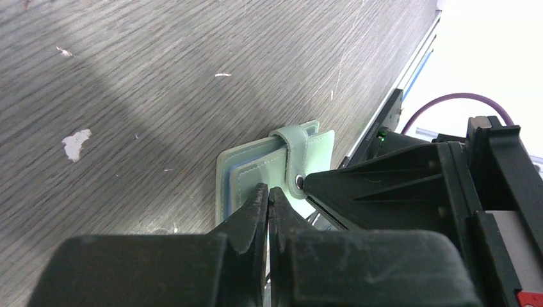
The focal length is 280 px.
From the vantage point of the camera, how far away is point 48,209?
0.279ft

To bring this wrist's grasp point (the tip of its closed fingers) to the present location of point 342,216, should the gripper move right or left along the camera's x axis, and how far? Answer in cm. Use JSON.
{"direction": "right", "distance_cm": 4.0}

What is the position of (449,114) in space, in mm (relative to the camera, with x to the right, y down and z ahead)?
(389, -90, 599)

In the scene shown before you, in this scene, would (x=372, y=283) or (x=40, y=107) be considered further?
(x=40, y=107)

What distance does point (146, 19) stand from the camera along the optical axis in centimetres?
9.0

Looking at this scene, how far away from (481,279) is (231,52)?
0.13 meters

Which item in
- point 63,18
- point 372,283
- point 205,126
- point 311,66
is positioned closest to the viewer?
point 372,283

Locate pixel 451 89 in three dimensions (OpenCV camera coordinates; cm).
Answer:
(37.4, -13.7, 56.8)

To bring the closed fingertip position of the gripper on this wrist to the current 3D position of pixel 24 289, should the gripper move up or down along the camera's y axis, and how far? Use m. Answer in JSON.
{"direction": "down", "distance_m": 0.025}

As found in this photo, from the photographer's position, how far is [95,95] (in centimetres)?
8.6

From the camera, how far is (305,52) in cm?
17.5

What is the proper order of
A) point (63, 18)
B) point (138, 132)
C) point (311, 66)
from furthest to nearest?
point (311, 66) → point (138, 132) → point (63, 18)

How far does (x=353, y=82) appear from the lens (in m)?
0.26

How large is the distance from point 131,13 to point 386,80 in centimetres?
32.4

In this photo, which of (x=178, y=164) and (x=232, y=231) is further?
(x=178, y=164)

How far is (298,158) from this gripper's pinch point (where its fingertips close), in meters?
0.03

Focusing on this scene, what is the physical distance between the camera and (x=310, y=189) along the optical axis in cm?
17.0

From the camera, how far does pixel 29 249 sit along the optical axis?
8.4cm

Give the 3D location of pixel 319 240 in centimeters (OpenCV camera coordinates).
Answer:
(0.6, 1.0, 3.3)

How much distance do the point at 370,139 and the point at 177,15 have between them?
288mm

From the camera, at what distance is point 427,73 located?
0.55 metres

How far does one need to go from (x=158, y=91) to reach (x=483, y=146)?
135 mm

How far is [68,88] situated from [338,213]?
127mm

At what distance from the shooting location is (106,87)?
0.287 ft

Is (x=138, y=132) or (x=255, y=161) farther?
(x=255, y=161)

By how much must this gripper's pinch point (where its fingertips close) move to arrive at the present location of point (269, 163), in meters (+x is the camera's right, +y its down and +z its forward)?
(0.001, -0.013, 0.008)

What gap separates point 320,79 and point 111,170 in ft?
0.50
